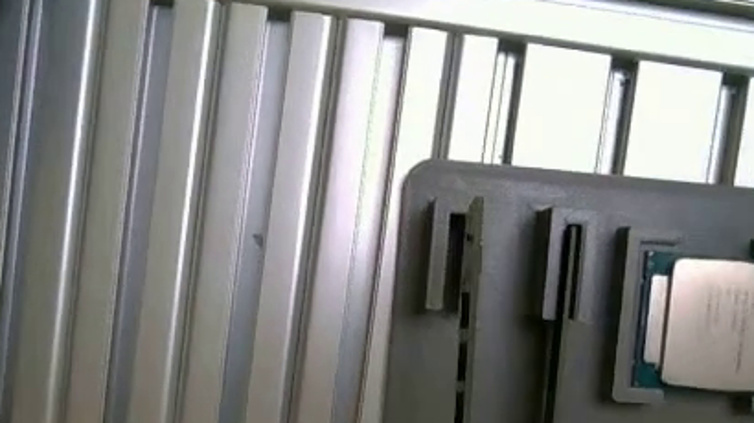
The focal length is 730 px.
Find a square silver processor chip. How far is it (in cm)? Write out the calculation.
Pixel: (723, 313)
Edge pixels: (717, 390), (729, 262)
Span in pixels = √((729 − 717)² + (390 − 262)²) = 129 px
Actual span ≈ 4.1 cm
Distance from the camera = focal length × actual span / span in pixels = 730 × 4.1 / 129 = 23.2 cm
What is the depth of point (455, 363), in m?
0.244
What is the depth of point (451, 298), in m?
0.238
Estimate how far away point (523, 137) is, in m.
0.248
